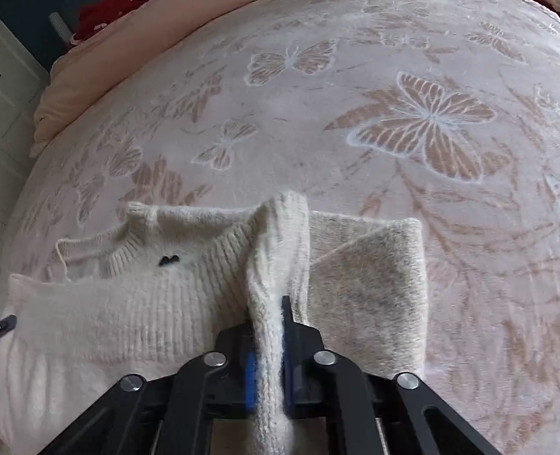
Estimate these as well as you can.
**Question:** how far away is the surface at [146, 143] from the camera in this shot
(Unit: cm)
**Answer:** 30.3

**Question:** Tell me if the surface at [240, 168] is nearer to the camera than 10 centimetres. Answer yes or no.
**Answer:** No

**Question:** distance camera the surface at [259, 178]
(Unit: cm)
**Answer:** 20.2

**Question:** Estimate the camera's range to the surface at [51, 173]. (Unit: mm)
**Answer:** 468

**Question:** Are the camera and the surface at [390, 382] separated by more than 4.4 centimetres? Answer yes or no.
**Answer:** Yes

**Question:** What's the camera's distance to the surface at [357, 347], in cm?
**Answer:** 11.3

